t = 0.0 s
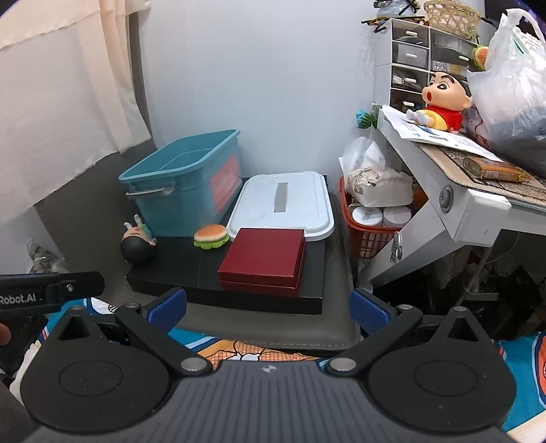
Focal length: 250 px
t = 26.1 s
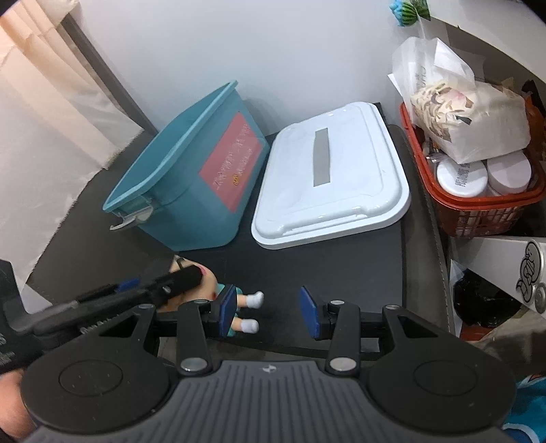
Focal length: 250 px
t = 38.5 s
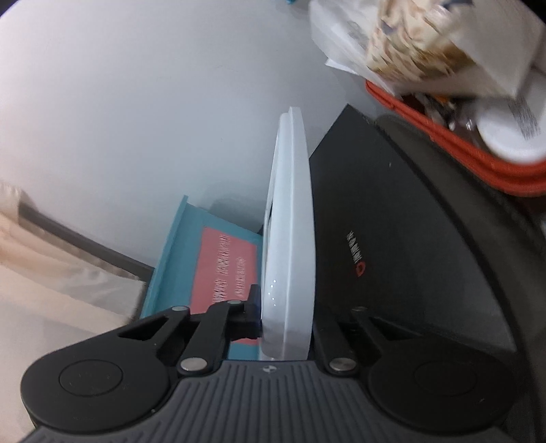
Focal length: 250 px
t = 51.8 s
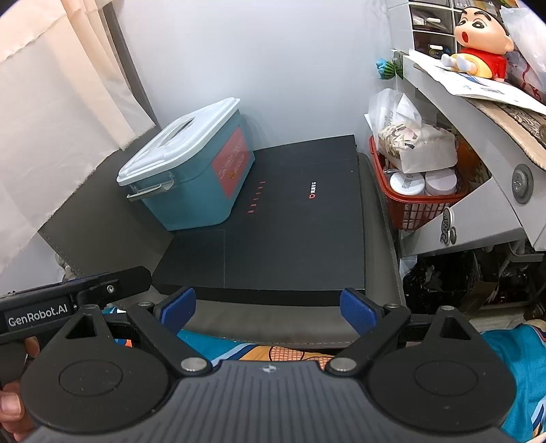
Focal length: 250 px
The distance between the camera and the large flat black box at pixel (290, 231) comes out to 0.384 m.
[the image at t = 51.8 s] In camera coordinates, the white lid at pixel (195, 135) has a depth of 0.359 m.
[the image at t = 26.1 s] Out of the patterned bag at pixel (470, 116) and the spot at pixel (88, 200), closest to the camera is the patterned bag at pixel (470, 116).
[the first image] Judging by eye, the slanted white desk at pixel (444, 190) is 0.160 m from the camera.
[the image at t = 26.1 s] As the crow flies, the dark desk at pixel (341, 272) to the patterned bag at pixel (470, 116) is 0.188 m.
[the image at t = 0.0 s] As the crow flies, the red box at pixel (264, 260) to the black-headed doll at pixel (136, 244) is 0.240 m.
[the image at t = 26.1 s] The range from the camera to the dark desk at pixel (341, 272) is 0.242 m.
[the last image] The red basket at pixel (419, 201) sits 0.290 m from the camera.
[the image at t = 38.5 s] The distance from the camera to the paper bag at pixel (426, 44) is 0.060 m.
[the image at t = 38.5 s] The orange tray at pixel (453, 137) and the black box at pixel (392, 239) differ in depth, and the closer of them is the orange tray.
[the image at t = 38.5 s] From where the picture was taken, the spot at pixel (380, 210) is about 0.200 m away.
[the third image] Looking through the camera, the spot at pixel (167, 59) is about 0.260 m away.
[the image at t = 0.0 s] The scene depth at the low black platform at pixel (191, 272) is 0.405 m.
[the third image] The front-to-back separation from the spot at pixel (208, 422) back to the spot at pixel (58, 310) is 0.284 m.
